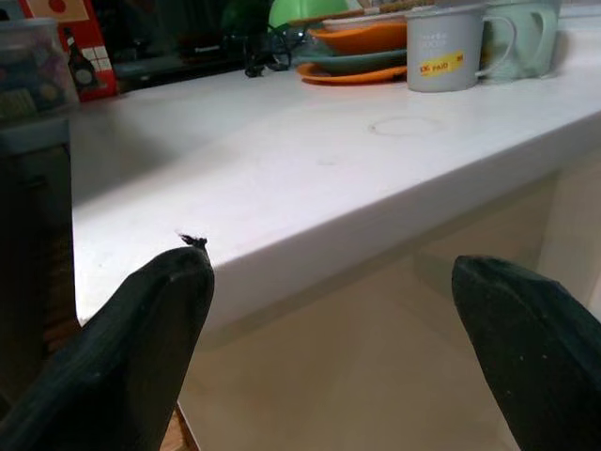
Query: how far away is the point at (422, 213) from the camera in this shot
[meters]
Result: Approximately 0.232 m.
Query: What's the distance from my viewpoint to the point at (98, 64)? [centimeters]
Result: I'd say 69.1 cm.
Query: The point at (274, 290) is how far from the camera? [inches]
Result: Its depth is about 7.9 in.
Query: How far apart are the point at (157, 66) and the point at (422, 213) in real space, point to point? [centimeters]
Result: Approximately 75.7 cm.
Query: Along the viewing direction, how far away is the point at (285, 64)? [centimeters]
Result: The depth is 74.0 cm.
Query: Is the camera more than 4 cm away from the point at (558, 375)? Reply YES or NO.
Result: YES
